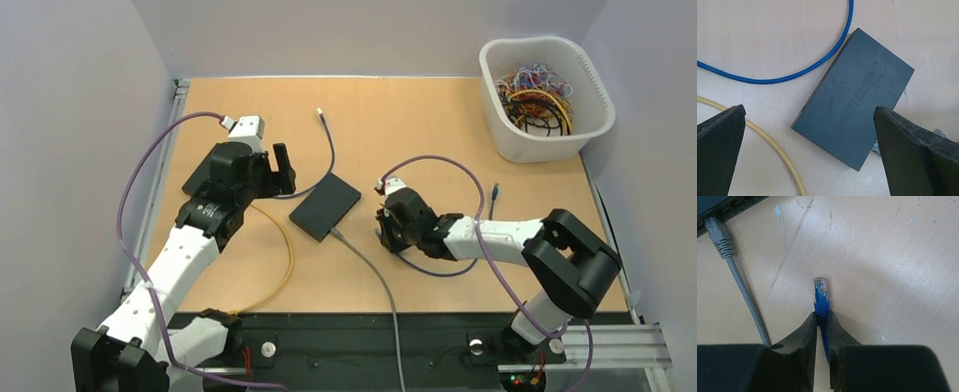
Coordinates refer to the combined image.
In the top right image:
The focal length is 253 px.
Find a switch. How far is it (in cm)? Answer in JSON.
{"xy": [855, 99], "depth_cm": 31.9}
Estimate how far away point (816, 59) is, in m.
0.34
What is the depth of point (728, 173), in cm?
12.6
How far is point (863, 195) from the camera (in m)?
0.33
